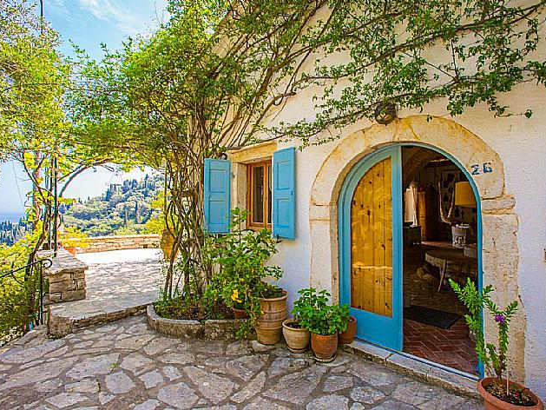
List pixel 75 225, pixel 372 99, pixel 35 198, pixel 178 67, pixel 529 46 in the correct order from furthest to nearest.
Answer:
pixel 75 225, pixel 35 198, pixel 178 67, pixel 372 99, pixel 529 46

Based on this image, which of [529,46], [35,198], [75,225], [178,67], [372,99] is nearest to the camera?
[529,46]

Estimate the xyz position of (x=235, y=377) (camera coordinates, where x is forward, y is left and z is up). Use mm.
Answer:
(3216, 355, -1655)

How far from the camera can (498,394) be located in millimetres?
2202

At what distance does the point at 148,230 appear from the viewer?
38.5 ft

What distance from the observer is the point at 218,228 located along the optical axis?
4.93 meters

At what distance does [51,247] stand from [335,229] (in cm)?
592

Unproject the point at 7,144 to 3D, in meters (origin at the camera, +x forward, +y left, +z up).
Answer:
(5.53, 4.30, 0.98)

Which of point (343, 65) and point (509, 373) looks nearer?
point (509, 373)

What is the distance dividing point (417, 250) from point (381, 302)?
18.5ft

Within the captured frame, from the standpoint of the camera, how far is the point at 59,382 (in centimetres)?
321

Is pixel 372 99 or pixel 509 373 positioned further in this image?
pixel 372 99

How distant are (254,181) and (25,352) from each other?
3581 millimetres

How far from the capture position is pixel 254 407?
271 centimetres

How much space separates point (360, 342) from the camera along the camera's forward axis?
12.1 feet

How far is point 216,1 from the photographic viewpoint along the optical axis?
449 centimetres

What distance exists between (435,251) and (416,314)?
168 cm

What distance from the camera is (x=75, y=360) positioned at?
367 centimetres

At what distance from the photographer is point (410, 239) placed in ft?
29.3

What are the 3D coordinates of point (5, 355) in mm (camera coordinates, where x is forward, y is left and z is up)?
(3910, 3058, -1725)

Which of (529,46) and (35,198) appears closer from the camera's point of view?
(529,46)

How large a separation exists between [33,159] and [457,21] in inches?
271

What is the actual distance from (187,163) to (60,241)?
446 cm
